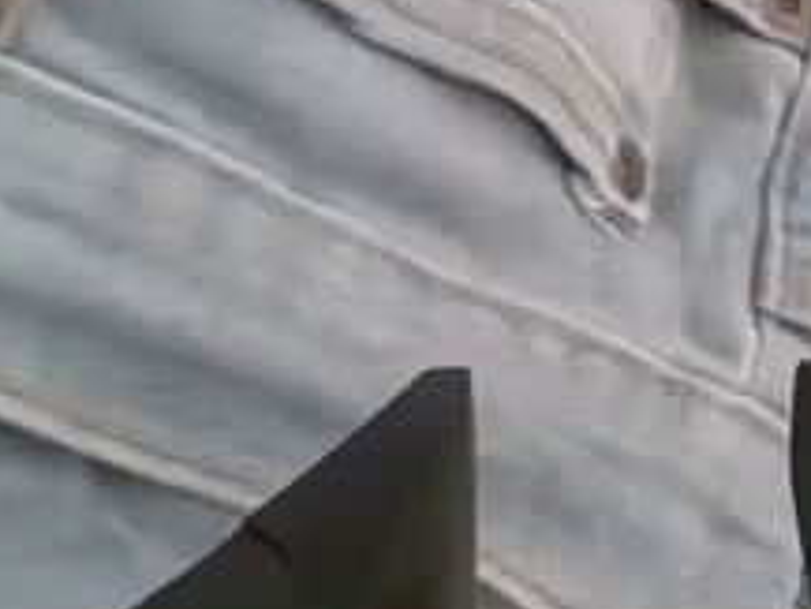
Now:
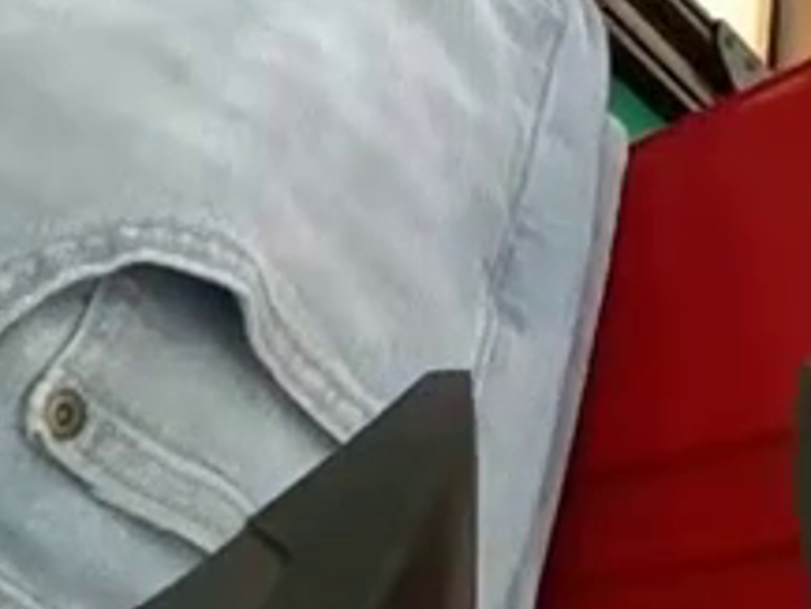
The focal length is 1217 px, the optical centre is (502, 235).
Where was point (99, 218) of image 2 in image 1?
out of view
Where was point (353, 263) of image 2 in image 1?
out of view
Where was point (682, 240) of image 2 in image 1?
out of view
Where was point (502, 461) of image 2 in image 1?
out of view
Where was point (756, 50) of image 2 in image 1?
out of view
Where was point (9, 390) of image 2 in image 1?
out of view
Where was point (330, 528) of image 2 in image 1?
on the gripper
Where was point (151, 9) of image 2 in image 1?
out of view
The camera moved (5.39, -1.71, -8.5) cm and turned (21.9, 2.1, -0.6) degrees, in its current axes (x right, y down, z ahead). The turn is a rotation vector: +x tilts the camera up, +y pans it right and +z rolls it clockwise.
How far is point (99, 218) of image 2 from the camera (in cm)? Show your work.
Same point in image 1: out of view, so can't triangulate
Depth ≈ 24.5 cm
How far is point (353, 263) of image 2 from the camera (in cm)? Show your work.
Same point in image 1: out of view, so can't triangulate
Depth ≈ 28.3 cm
